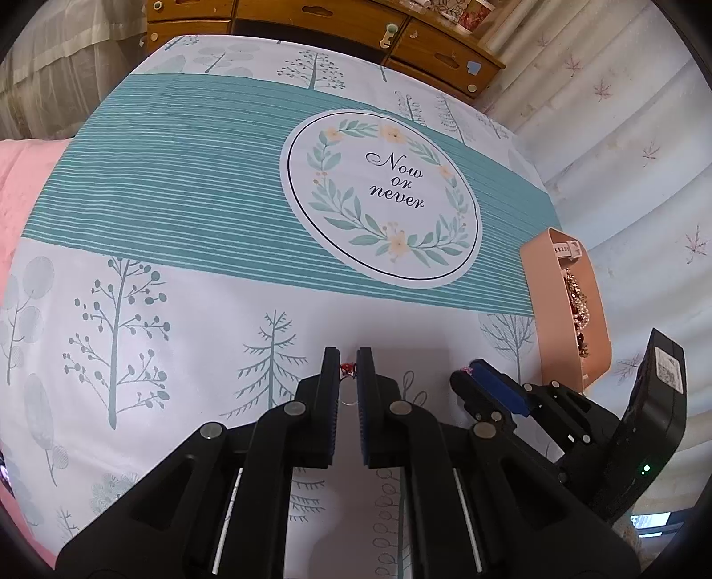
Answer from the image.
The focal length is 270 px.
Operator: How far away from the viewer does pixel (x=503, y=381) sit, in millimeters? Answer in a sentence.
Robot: The z-distance from the camera to pixel (x=503, y=381) is 161mm.
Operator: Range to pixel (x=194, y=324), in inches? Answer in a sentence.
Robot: Looking through the camera, pixel (x=194, y=324) is about 5.6in away.
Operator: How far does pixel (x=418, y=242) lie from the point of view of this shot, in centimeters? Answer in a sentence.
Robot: The estimated depth of pixel (x=418, y=242) from the camera is 21.8cm.
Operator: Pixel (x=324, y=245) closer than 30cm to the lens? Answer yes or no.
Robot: Yes
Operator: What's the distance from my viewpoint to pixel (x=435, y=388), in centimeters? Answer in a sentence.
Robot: In camera coordinates, pixel (x=435, y=388) has a depth of 17.8cm.
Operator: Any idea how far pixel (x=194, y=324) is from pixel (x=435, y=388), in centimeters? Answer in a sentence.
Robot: The 3D distance between pixel (x=194, y=324) and pixel (x=435, y=388) comes to 16.6cm.
